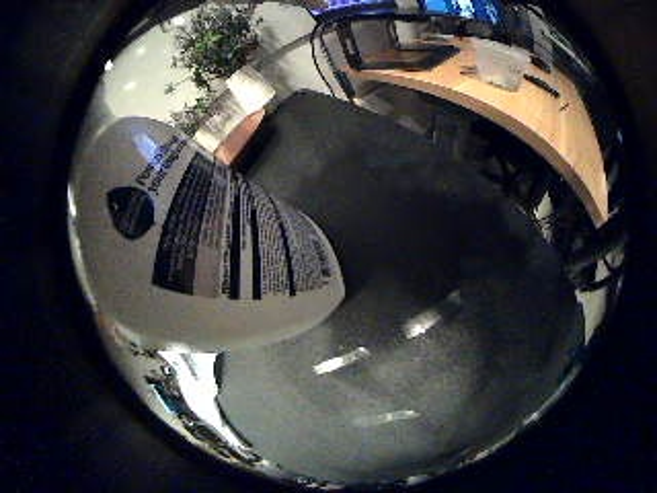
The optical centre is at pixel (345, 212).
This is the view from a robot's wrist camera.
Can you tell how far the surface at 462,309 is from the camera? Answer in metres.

Its depth is about 0.071 m.

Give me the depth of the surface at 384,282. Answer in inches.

Somewhere near 3.9 in.

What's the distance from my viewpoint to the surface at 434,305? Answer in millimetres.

The depth is 80 mm.

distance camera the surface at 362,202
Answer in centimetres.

I'd say 13.3 cm.

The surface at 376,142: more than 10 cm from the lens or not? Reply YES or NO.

YES

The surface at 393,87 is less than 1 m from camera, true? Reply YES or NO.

YES

